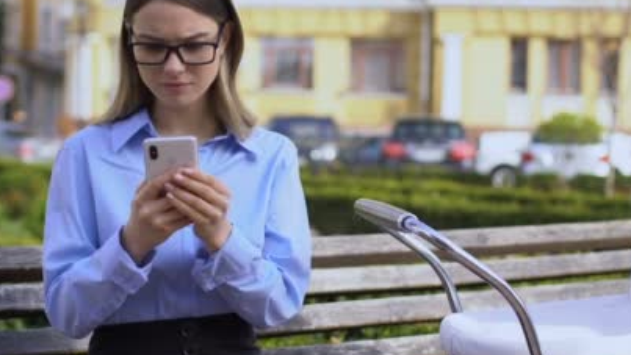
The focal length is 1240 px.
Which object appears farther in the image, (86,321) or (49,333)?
(49,333)

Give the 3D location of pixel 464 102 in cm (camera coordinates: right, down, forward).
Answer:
(356, -180, 2971)

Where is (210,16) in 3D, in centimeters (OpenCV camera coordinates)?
(-21, -33, 254)

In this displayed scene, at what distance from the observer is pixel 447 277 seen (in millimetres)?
2931

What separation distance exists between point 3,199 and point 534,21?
64.1 ft

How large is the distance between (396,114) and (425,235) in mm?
28642

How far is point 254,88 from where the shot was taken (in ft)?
102

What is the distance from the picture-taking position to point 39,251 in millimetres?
3221

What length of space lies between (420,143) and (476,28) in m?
6.34

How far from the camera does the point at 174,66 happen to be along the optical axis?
2.51m

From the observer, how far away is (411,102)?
101ft

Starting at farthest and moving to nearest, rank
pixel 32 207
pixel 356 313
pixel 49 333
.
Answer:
pixel 32 207 > pixel 356 313 > pixel 49 333

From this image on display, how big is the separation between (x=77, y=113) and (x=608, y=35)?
13405mm

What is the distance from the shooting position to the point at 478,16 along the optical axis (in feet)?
97.5

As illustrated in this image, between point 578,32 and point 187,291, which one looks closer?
point 187,291

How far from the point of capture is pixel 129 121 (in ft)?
8.72

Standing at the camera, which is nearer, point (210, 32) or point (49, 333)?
point (210, 32)

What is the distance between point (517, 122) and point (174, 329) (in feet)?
91.6

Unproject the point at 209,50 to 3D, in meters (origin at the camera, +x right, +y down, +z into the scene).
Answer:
(-0.22, -0.26, 2.54)

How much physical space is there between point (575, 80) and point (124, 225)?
93.5 ft

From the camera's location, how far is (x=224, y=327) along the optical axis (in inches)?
99.8

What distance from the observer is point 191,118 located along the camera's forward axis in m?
2.71

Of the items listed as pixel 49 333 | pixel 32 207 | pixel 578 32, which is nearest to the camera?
pixel 49 333
